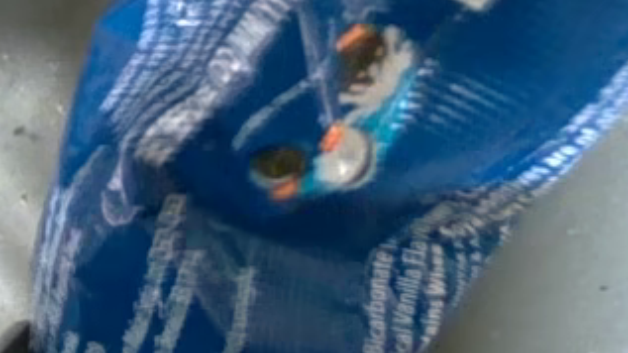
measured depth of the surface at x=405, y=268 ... 2.7 inches
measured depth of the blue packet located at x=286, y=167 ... 2.5 inches
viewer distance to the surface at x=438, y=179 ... 2.7 inches
